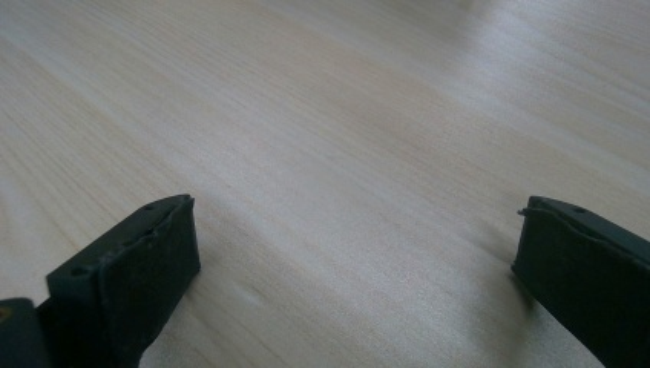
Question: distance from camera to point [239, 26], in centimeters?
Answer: It's 14.5 cm away.

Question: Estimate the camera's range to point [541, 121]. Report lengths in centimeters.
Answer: Looks like 12.2 cm.

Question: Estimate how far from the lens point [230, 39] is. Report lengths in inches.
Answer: 5.6 in, roughly.

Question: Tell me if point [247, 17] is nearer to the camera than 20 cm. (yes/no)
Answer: yes

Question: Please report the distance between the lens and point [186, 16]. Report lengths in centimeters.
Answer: Point [186, 16] sits about 14.9 cm away.

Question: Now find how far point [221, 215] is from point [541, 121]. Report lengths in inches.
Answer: Around 4.7 in, point to point.

